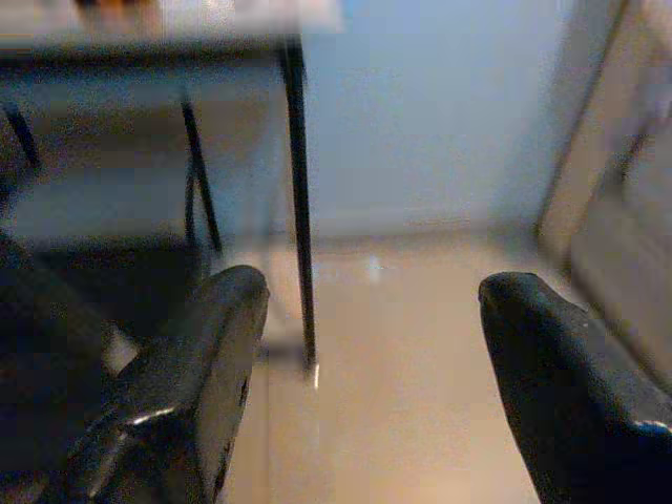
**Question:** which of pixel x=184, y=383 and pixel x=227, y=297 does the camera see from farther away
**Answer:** pixel x=227, y=297

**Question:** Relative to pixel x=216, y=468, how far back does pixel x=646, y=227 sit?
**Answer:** 805 mm

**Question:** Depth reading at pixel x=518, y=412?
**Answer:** 82 mm

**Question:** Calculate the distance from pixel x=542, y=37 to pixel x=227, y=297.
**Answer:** 1061 mm

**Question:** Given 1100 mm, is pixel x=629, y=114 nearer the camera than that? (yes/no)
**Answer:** yes

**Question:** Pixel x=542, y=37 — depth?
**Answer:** 916 mm

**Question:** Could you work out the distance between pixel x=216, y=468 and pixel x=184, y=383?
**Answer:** 20 mm

